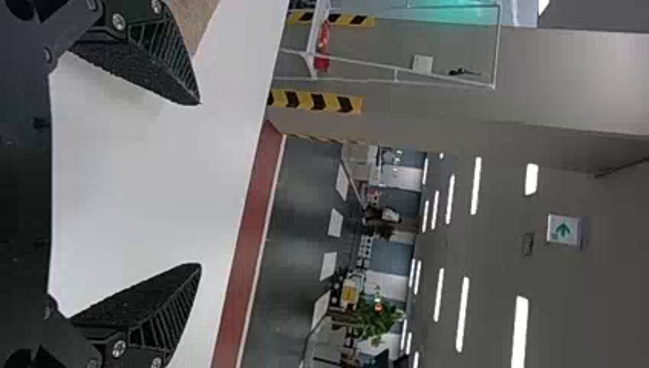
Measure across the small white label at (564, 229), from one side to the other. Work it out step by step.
Actual size ≈ 22.0 cm
Opposite edges: (562, 243), (566, 217)
Size in pixels = sqrt((566 - 562)^2 + (243 - 217)^2) = 26 px
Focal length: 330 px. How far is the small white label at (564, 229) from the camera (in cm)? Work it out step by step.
Depth = focal length * actual size / size in pixels = 330 * 22.0 / 26 = 279.2 cm
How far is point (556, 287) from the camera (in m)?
3.10
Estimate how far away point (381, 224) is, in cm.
1376.1
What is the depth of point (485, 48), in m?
2.17
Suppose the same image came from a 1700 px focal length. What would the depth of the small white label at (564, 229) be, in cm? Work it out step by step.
Depth = focal length * actual size / size in pixels = 1700 * 22.0 / 26 = 1438.5 cm
